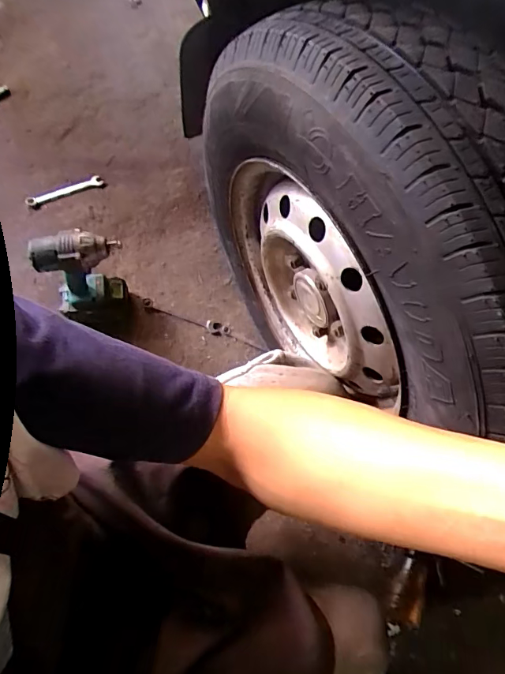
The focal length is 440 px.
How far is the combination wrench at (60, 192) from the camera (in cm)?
108.5
